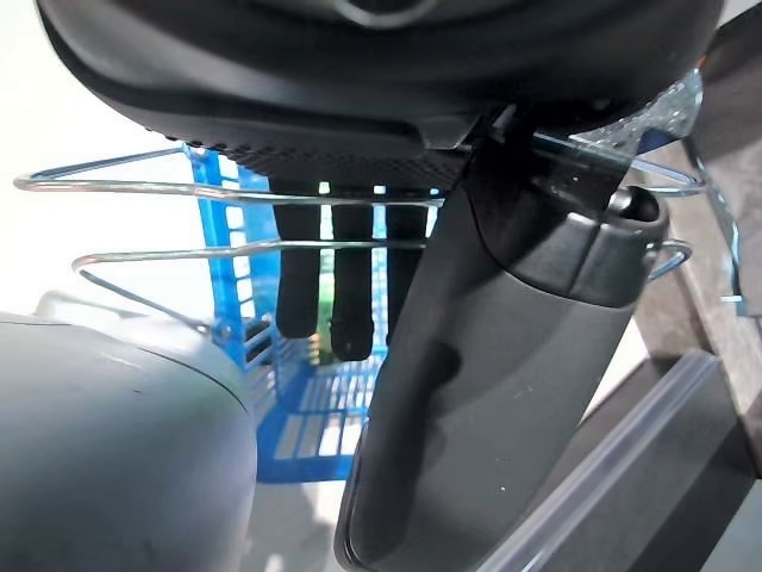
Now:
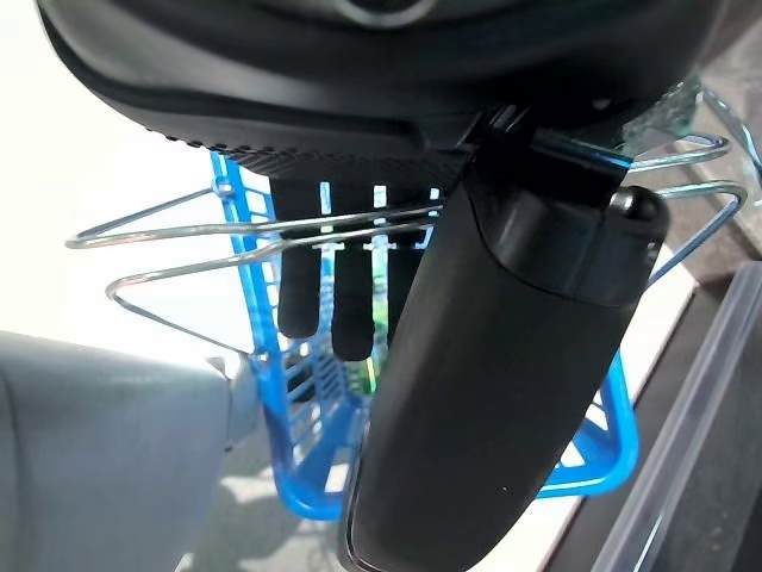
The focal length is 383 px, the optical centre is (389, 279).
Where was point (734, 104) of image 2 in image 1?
[733, 202]
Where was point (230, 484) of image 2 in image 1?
hidden
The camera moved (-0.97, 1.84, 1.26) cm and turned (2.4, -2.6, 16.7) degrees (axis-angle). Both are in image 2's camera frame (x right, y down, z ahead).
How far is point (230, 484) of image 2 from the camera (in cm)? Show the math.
Match in image 1: hidden, so can't triangulate
Depth by eye ≈ 48.5 cm
